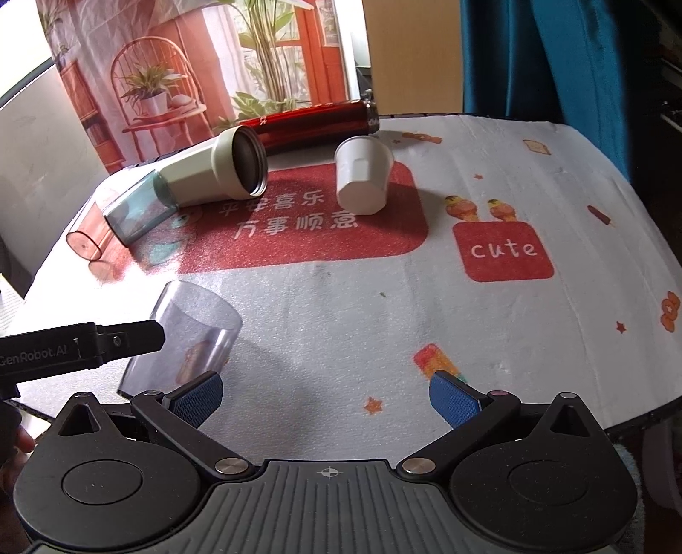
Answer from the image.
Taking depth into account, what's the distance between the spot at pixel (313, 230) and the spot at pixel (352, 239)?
Around 1.7 in, point to point.
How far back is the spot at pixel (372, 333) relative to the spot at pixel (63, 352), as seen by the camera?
5.2 in more distance.
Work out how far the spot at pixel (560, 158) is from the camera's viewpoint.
13.7 in or so.
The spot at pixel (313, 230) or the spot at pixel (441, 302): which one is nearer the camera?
The spot at pixel (441, 302), by the look of it.
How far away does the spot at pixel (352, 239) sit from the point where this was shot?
It's about 11.7 in away.
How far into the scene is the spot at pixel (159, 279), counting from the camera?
Roughly 12.2 in from the viewpoint.
